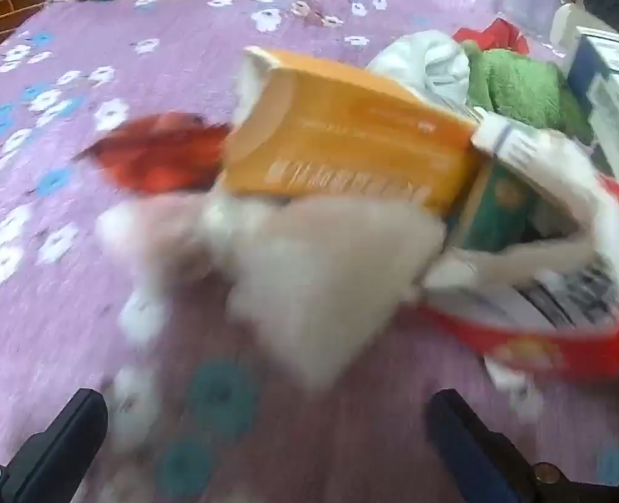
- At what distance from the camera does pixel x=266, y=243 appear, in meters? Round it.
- ~0.10 meters
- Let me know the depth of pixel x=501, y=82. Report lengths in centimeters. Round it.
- ~17 centimeters
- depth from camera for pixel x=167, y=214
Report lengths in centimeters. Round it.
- ~11 centimeters
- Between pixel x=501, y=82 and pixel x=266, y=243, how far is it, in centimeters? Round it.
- ~17 centimeters
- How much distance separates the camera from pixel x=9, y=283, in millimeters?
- ~123 millimeters
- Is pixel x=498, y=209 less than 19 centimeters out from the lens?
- yes
